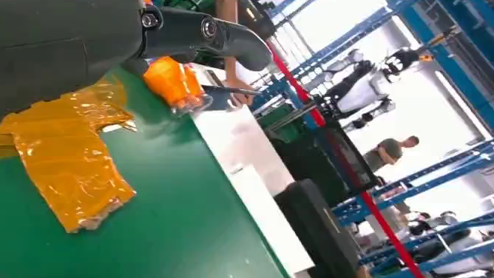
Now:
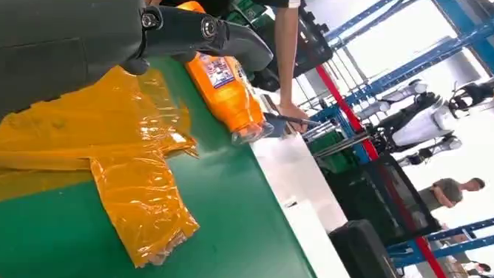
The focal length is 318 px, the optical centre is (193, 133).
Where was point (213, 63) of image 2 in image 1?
hidden
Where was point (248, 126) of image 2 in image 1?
[185, 97]
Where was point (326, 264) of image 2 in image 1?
[270, 220]
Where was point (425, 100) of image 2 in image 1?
[363, 68]
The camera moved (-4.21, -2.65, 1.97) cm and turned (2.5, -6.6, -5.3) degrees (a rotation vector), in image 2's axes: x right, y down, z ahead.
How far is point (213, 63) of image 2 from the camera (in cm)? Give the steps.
Same point in image 1: hidden, so can't triangulate
Depth ≈ 59.0 cm
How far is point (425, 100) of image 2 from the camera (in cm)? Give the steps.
Same point in image 1: (363, 68)
Lens distortion: small
With the camera's turn undone = (363, 68) rotated by (-2.5, 6.6, 5.3) degrees = (417, 97)
Parallax in x = 417 − 425 = -8 px, too small to triangulate
Depth ≈ 204.1 cm
